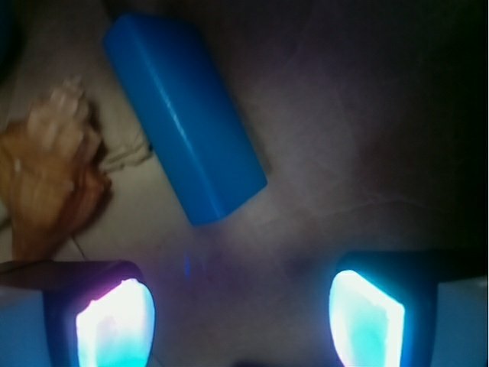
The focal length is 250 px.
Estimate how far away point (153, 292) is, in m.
0.097
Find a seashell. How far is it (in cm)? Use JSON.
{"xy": [53, 187], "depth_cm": 6.7}
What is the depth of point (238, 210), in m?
0.100
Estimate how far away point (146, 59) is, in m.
0.064
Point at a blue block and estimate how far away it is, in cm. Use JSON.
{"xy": [165, 69], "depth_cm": 6.7}
